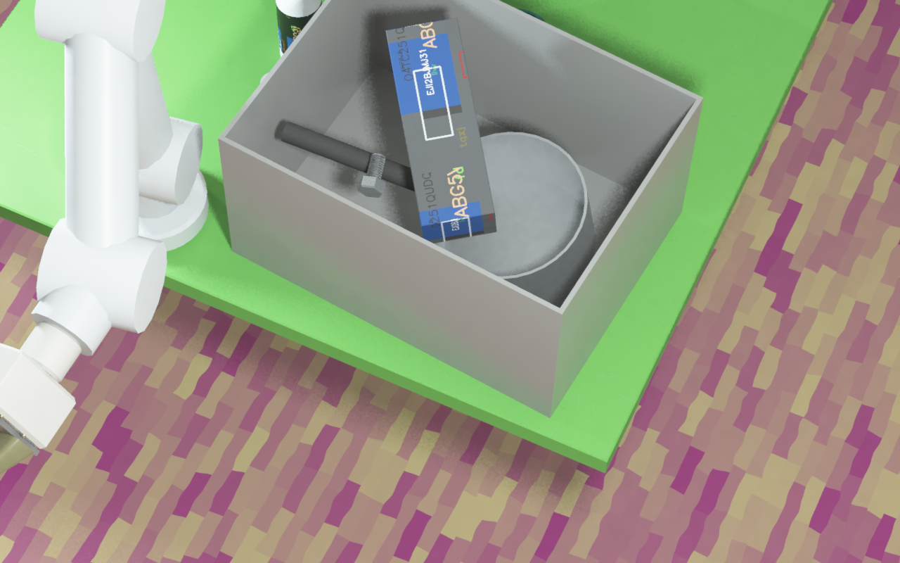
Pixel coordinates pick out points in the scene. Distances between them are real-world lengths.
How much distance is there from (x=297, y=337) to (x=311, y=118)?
24.6 cm

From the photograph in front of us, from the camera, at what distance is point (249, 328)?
327.9cm

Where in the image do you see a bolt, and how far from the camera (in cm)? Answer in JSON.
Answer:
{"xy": [373, 177], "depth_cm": 237.5}

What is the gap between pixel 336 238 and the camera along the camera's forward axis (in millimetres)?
2373

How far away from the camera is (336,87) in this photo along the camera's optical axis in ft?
8.439

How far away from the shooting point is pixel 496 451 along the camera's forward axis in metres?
3.185

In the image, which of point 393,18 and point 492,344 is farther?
point 393,18

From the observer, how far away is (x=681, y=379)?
324.7cm

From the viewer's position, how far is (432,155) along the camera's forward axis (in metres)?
2.331

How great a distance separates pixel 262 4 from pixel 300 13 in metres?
0.149

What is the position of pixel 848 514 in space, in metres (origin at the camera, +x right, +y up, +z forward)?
(0.543, -0.317, 3.145)

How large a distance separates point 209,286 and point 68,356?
0.367 meters

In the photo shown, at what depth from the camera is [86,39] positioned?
2151 mm

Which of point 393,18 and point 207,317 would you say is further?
point 207,317

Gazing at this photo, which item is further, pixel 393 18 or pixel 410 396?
pixel 410 396

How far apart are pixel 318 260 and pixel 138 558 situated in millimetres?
819

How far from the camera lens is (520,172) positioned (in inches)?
97.46

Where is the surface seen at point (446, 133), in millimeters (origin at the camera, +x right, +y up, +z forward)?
(-4, 150, 2338)
